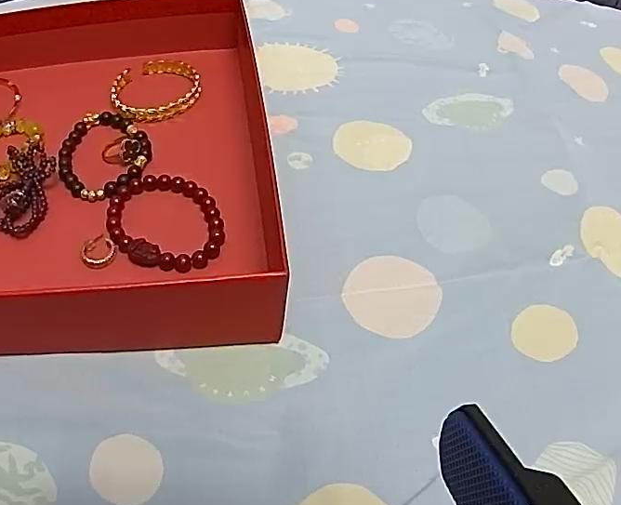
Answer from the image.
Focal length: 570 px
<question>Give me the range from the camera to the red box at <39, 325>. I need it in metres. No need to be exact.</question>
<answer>0.21 meters</answer>
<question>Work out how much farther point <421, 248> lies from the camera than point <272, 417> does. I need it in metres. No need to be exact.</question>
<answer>0.06 meters</answer>
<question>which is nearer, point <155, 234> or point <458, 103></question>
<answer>point <155, 234></answer>
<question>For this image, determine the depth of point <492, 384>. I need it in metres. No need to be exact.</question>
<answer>0.25 meters</answer>
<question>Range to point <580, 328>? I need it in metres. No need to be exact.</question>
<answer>0.27 meters</answer>
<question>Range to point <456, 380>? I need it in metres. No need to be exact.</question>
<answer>0.25 meters</answer>
